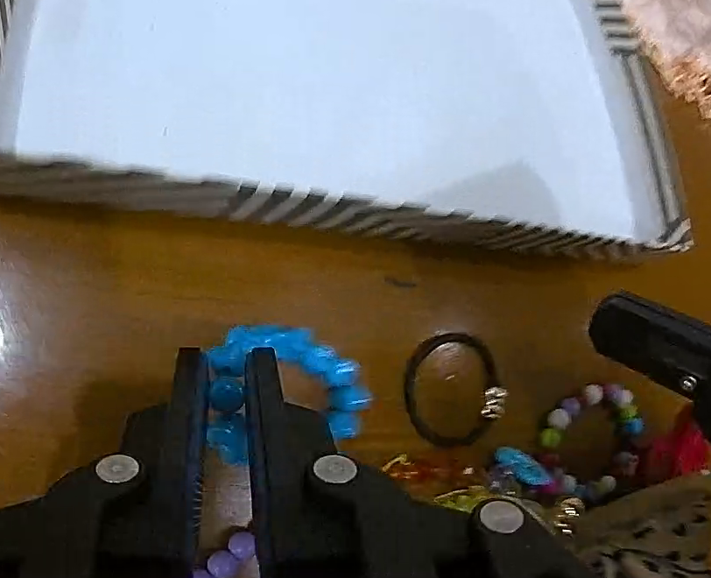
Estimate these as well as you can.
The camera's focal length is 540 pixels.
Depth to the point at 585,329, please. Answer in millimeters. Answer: Around 251 mm.
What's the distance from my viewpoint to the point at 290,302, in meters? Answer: About 0.183 m.
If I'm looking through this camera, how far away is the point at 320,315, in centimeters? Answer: I'd estimate 18.7 cm.
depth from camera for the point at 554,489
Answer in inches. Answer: Depth: 7.8 in.
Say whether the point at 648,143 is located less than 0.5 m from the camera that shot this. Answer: Yes
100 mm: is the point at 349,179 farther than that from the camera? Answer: Yes
